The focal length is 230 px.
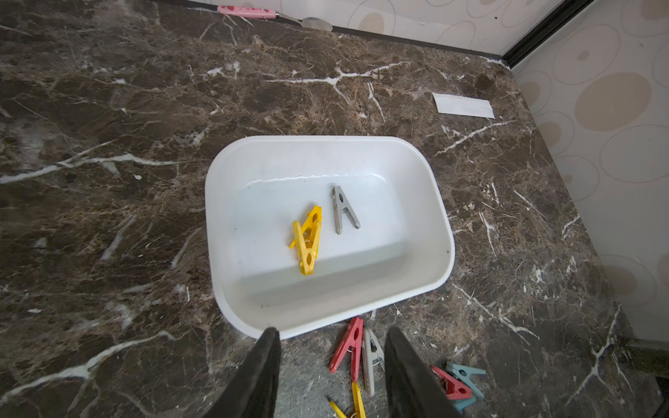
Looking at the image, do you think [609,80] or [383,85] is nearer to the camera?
[383,85]

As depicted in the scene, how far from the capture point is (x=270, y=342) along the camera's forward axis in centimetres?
8.3

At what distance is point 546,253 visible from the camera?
0.417m

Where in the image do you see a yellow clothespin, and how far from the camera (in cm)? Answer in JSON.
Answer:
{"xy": [307, 240], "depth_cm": 25.6}

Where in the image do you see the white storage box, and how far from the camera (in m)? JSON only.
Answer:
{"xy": [213, 217], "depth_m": 0.183}

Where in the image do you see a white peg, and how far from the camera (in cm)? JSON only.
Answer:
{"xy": [369, 364], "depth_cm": 24.3}

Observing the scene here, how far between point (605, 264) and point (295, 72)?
0.735 m

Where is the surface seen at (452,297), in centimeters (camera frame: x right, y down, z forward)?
(16.6, 11.4, 32.0)

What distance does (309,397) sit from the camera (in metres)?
0.228

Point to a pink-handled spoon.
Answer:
(250, 11)

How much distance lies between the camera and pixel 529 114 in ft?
1.752

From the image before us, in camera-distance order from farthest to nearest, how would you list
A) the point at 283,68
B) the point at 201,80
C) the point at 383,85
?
the point at 383,85 → the point at 283,68 → the point at 201,80

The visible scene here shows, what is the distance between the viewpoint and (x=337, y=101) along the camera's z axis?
346 mm

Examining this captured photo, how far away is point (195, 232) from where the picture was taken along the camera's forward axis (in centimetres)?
23.3

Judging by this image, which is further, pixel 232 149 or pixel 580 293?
pixel 580 293

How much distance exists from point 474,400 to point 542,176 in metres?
0.434

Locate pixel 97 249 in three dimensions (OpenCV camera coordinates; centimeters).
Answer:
(-20.3, 3.3, 20.3)

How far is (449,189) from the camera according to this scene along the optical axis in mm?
377

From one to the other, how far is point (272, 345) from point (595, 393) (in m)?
0.561

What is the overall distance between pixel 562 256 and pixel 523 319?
6.85 inches

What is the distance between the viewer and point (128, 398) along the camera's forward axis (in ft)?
0.605
